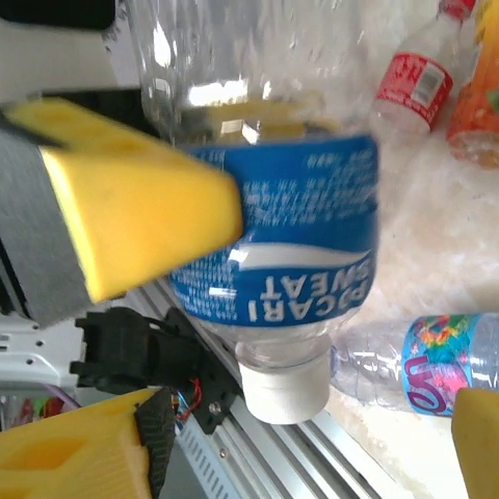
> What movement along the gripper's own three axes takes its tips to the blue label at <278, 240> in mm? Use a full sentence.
For the jaws to reach the blue label at <278, 240>, they need to travel 8 mm left, 34 mm up and 19 mm forward.
